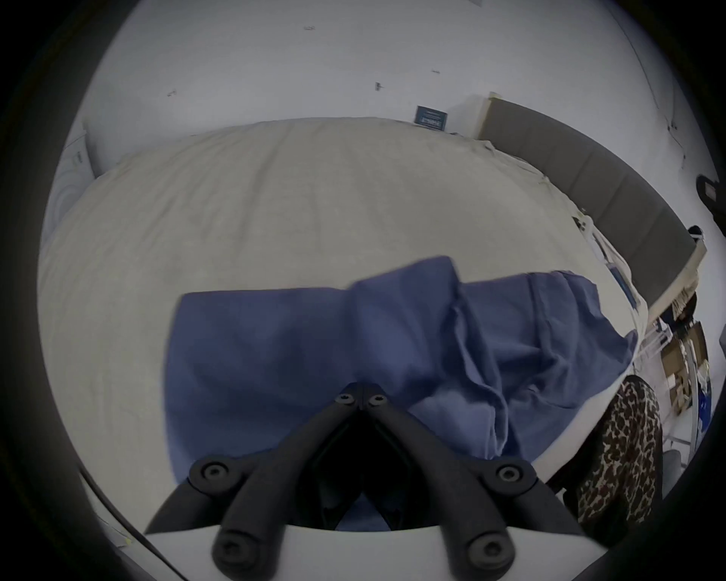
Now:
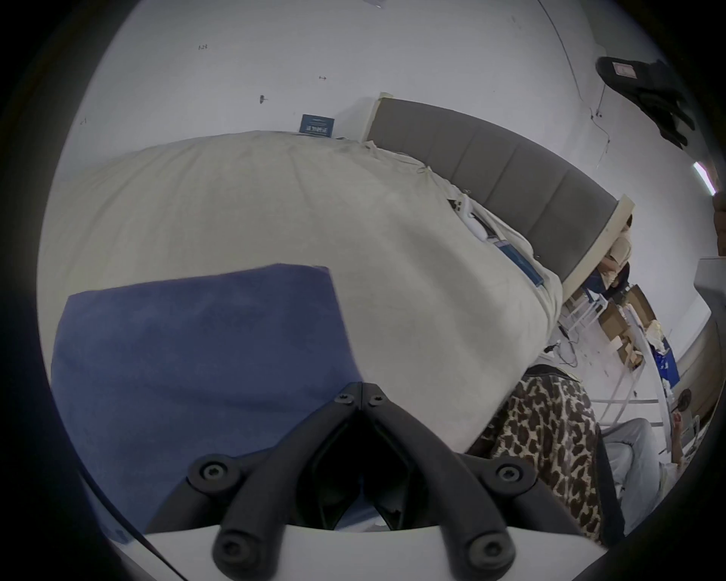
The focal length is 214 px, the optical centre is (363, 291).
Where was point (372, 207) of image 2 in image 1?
[534, 222]
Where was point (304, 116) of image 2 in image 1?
[419, 107]
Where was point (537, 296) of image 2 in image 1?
[632, 319]
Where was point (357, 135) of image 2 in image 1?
[468, 132]
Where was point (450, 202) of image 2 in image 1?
[575, 220]
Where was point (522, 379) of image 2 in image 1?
[622, 383]
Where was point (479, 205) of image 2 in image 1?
[595, 226]
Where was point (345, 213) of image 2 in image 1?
[523, 225]
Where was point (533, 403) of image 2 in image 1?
[627, 401]
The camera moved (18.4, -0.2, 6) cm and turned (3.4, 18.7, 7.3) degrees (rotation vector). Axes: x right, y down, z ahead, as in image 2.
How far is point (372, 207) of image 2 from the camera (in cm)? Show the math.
In image 1: (534, 222)
Lens distortion: too large to triangulate
Depth by eye ≈ 36.1 cm
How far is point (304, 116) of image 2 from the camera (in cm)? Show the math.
In image 1: (419, 107)
Lens distortion: too large to triangulate
Depth by eye ≈ 81.1 cm
